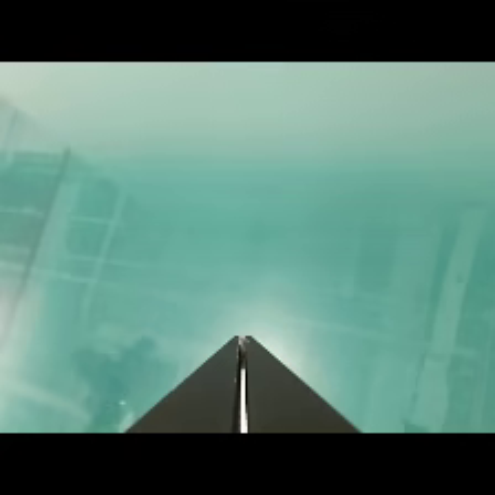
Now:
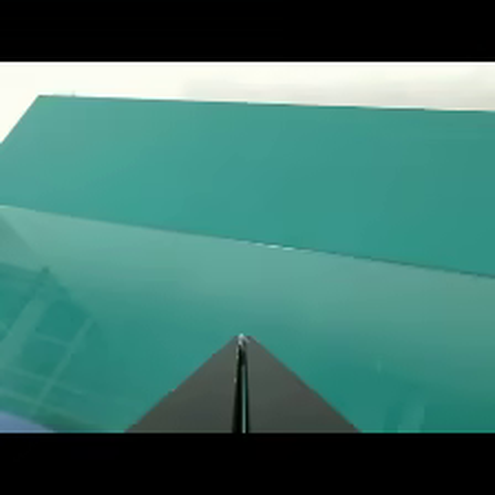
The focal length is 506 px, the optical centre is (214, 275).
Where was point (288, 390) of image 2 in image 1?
on the gripper
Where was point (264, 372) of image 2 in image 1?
on the gripper
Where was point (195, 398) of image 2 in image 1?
on the gripper
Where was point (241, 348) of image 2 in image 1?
on the gripper
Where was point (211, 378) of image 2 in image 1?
on the gripper
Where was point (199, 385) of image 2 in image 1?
on the gripper
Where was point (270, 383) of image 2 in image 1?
on the gripper
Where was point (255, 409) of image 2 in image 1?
on the gripper
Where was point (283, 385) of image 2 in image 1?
on the gripper
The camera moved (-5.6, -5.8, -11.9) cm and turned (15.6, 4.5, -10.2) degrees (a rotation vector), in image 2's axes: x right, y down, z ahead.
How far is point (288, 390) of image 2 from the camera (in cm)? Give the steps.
Same point in image 1: it moves with the camera, so can't triangulate
Estimated depth ≈ 12.3 cm
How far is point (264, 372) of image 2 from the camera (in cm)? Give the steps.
Same point in image 1: it moves with the camera, so can't triangulate
Estimated depth ≈ 13.6 cm
